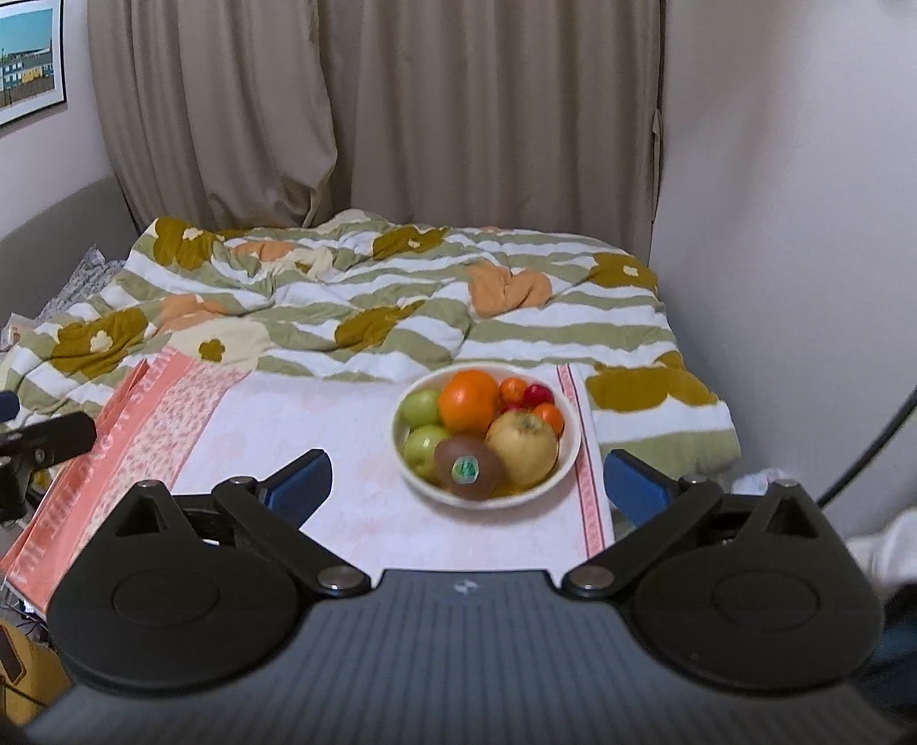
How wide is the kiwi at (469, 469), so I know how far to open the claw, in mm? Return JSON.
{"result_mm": 64}
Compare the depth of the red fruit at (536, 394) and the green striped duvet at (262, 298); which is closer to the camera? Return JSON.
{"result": "red fruit"}
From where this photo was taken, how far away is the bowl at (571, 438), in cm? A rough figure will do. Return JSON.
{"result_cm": 43}
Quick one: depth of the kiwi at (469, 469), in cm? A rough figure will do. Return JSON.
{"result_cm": 35}
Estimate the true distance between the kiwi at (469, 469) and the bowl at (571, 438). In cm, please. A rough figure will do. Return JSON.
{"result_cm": 13}
